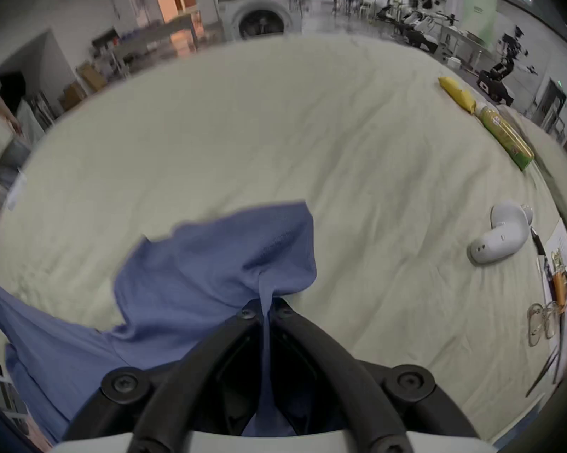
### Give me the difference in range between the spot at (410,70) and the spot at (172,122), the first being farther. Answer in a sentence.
Relative to the spot at (172,122), the spot at (410,70) is further back by 6.8 centimetres.

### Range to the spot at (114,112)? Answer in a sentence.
As far as I can tell, the spot at (114,112) is 34.0 centimetres from the camera.

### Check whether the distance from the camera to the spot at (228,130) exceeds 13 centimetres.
Yes.

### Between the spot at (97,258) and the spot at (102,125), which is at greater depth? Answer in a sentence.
Of the spot at (97,258) and the spot at (102,125), the camera is farther from the spot at (102,125).

